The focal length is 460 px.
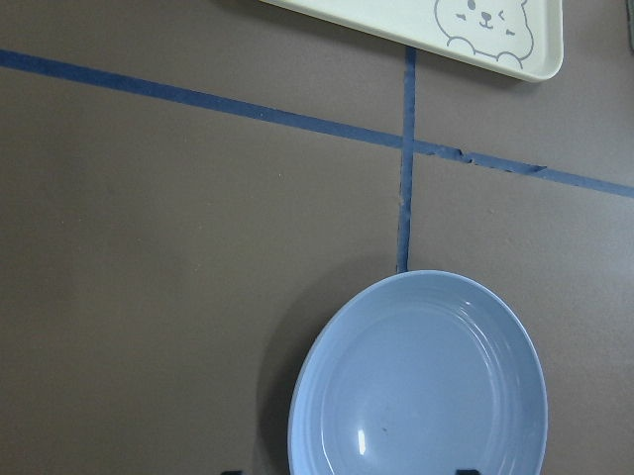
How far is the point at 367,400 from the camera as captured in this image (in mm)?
310

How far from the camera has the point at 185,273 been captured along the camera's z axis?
0.280 m

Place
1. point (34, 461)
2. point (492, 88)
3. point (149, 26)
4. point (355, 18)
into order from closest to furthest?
point (34, 461), point (149, 26), point (355, 18), point (492, 88)

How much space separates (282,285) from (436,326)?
11.9cm

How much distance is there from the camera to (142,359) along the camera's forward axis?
0.266 m

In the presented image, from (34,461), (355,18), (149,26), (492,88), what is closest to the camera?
(34,461)

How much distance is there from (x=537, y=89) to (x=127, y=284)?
368 millimetres

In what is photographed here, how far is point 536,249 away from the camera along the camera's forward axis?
15.17 inches

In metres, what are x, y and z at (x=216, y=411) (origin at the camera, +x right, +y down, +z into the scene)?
(-0.061, 0.103, 0.278)

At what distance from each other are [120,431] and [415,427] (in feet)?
0.628

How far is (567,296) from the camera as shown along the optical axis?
393 millimetres

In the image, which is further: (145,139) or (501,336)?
(501,336)

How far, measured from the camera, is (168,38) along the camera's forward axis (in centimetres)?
29.0

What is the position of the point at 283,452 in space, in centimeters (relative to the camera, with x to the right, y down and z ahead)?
(-2.1, 13.4, 29.0)

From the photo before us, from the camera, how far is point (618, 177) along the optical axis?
0.432 m

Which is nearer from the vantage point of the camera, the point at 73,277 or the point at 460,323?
the point at 73,277

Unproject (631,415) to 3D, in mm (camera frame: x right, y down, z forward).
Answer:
(281, 156, 409)

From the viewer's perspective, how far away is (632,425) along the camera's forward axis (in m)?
0.408

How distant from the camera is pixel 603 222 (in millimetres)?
419

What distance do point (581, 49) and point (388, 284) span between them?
1.040ft

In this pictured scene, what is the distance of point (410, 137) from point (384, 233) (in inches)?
3.07

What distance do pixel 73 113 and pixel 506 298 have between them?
33.2 centimetres

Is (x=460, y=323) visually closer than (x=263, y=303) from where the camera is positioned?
No
